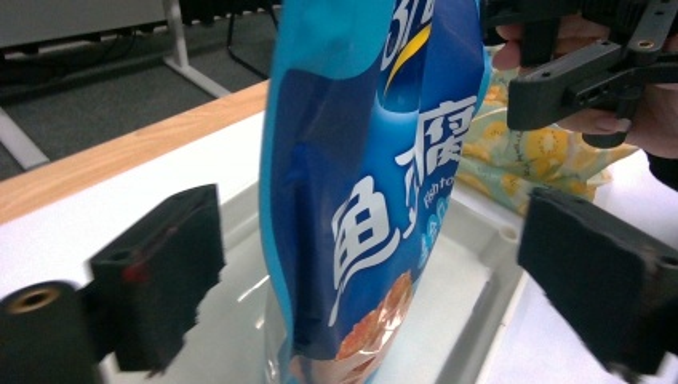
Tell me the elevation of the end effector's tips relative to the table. 14.6 cm
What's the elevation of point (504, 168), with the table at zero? 2.7 cm
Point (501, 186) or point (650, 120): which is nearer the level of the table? Point (501, 186)
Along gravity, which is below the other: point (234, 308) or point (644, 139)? Point (234, 308)
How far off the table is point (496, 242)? 2.7 cm
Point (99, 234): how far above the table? 0.0 cm
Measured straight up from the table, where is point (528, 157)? 4.3 cm
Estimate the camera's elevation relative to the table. 22.7 cm
